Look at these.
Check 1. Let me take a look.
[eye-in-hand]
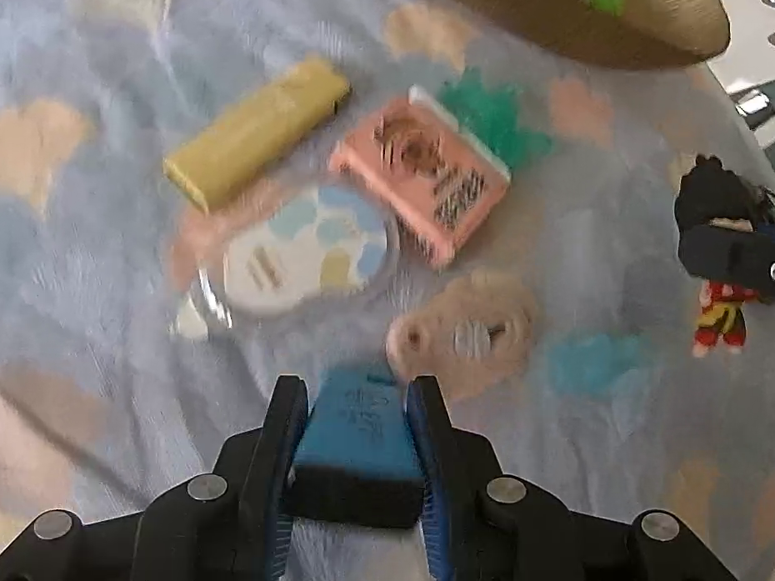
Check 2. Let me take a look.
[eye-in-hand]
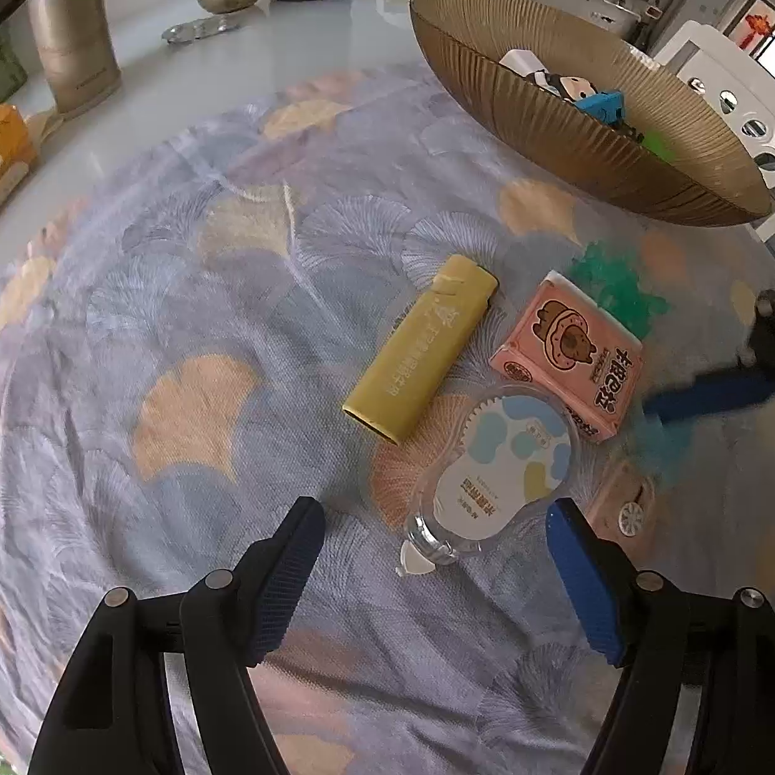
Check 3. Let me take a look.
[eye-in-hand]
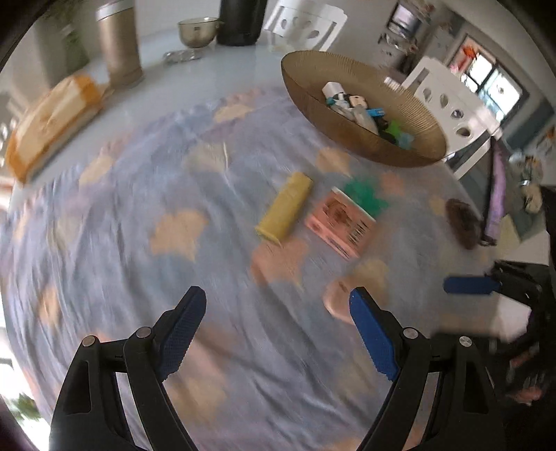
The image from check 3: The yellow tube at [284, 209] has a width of 1.1 in.
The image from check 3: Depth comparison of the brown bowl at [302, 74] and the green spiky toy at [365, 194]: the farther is the brown bowl.
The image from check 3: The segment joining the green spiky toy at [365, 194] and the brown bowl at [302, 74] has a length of 8.6 in.
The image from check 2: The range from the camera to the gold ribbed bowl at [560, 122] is 4.6 in.
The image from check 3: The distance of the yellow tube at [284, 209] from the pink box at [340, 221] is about 2.0 in.
